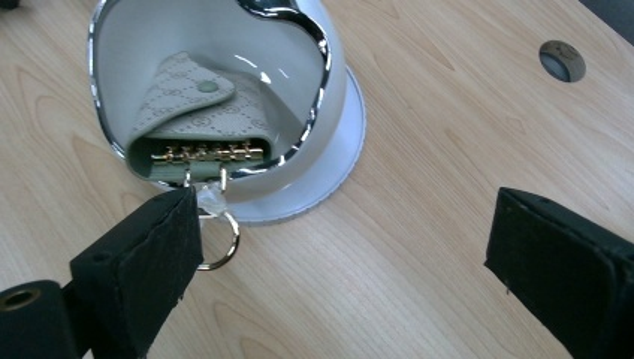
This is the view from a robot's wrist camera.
(1) is the grey patterned key pouch at (201, 130) thinner than 6 in across
(a) Yes
(b) No
Solution: a
